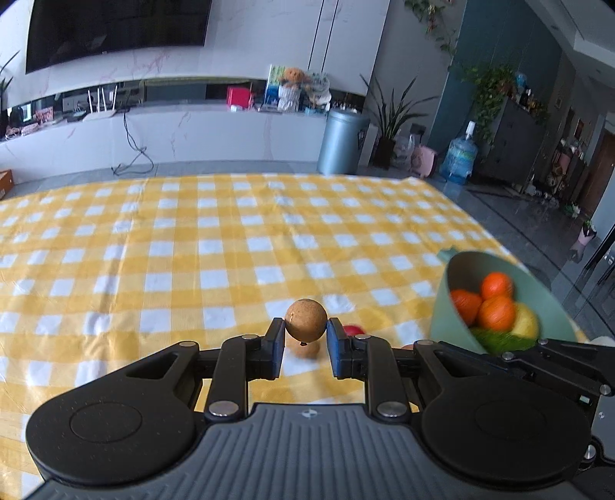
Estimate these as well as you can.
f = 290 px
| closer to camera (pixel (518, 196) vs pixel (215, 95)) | Pixel (215, 95) |
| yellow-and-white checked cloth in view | 1 |
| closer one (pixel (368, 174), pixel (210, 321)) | Pixel (210, 321) |
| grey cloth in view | 0 |
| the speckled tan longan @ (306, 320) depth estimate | 15 cm |
